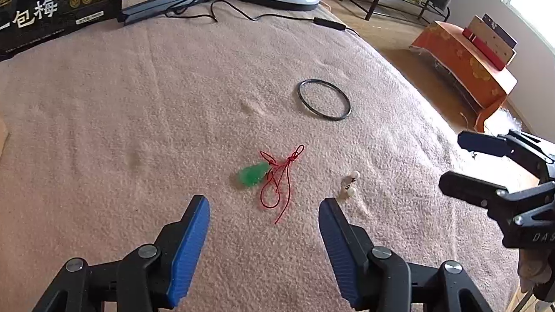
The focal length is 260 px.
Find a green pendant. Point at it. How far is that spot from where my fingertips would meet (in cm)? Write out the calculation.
Where the fingertips would meet: at (261, 203), depth ≈ 13.1 cm
Green pendant: at (250, 175), depth ≈ 21.5 cm
Forward = object depth − fingertip depth = 21.5 − 13.1 = 8.4 cm
Right of the fingertips ≈ -0.9 cm
Down from the fingertips ≈ -0.2 cm
Distance = √(forward² + right² + down²) = √(8.4² + (-0.9)² + (-0.2)²) = 8.5 cm
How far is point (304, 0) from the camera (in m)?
0.480
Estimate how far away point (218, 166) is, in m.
0.213
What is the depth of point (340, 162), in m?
0.249
